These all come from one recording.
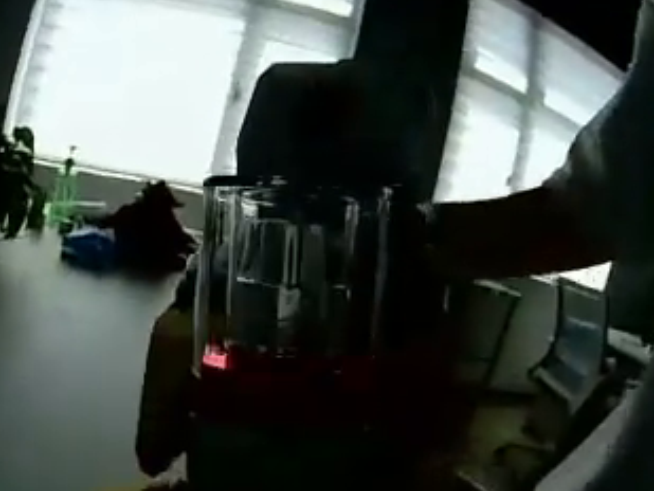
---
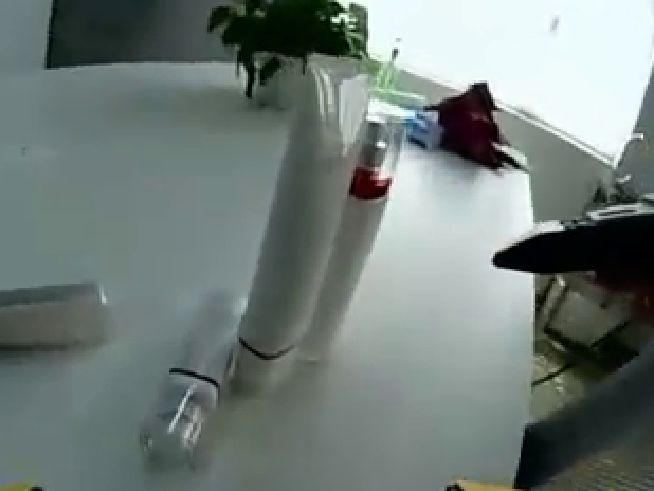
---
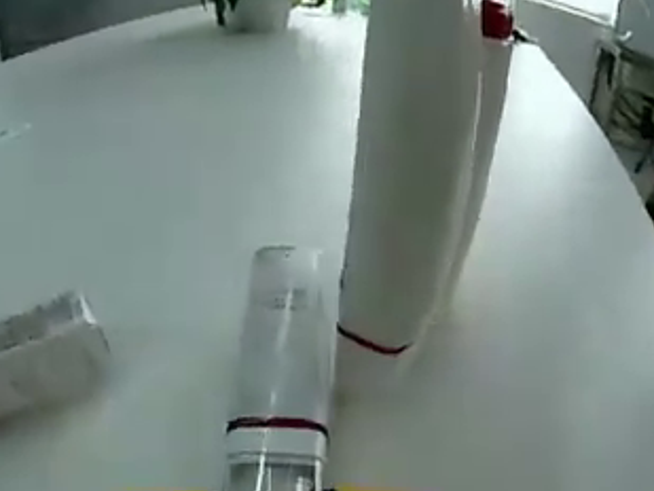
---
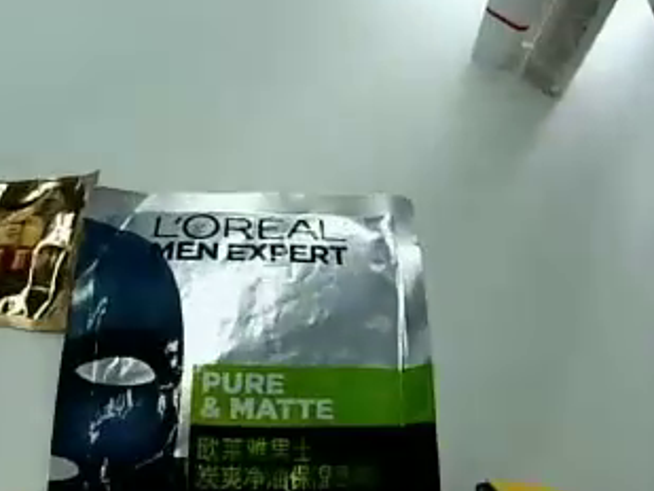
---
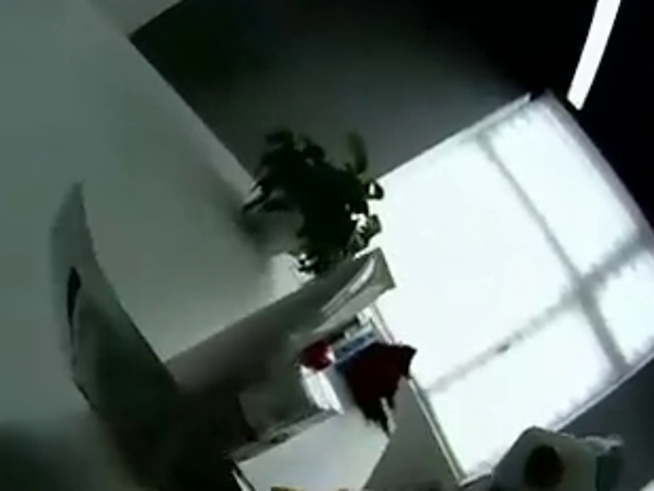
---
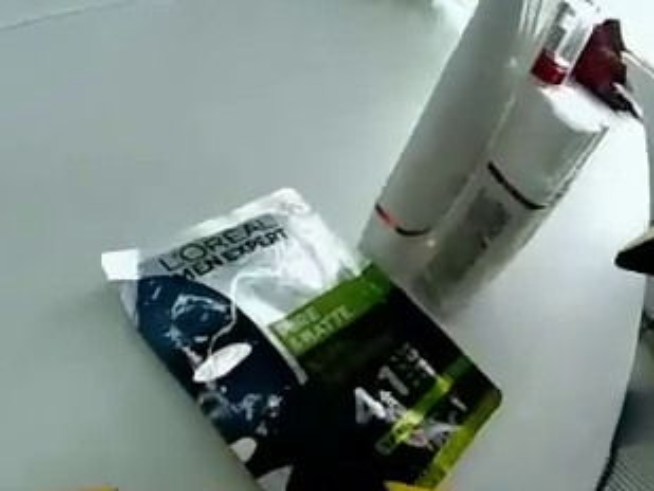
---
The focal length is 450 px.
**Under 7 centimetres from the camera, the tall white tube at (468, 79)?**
no

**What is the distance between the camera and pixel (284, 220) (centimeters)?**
23

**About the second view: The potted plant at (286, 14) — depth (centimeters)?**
89

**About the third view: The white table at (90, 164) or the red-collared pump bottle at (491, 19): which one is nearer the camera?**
red-collared pump bottle

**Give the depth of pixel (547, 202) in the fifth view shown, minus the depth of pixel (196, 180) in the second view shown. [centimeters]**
202

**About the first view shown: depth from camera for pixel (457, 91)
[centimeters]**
260

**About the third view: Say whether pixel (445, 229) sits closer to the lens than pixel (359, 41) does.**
yes

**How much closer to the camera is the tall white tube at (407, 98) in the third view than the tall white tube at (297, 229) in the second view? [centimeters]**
11

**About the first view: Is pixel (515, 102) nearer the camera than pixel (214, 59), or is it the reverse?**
pixel (214, 59)

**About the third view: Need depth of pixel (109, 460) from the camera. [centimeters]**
12

